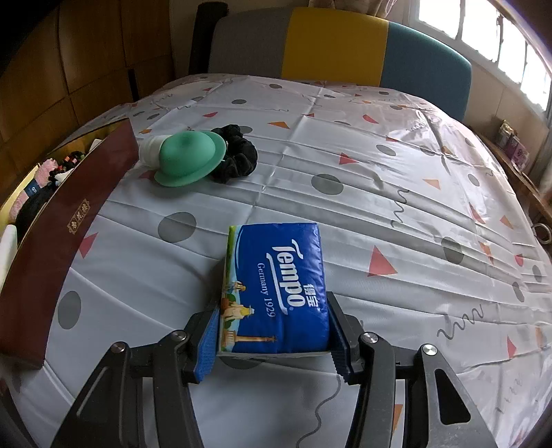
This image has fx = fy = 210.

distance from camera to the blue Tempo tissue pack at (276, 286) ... 10.0 cm
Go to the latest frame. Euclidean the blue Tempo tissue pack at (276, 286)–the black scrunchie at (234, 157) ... 12.7 cm
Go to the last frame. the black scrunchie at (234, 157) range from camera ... 17.5 cm
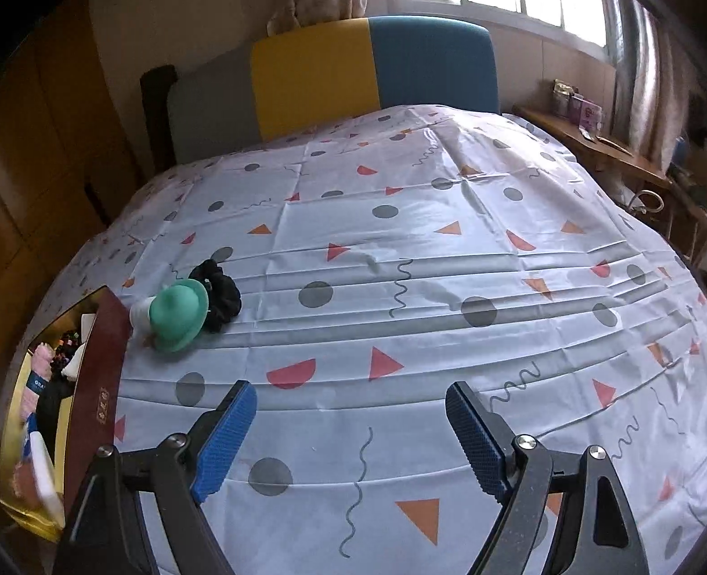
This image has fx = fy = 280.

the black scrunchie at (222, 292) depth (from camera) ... 22.9 cm
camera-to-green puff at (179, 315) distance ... 20.6 cm
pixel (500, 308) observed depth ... 20.8 cm
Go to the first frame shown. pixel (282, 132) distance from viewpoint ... 25.2 cm
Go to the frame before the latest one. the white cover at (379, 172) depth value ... 20.9 cm
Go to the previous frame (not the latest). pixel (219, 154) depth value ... 17.4 cm
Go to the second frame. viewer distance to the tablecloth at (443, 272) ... 24.3 cm
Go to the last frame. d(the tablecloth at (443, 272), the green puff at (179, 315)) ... 23.8 cm
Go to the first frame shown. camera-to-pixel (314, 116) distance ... 31.4 cm
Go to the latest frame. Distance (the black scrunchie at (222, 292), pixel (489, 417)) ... 22.6 cm
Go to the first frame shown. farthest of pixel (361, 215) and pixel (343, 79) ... pixel (343, 79)
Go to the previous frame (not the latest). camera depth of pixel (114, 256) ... 12.8 cm
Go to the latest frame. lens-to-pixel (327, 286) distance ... 24.8 cm
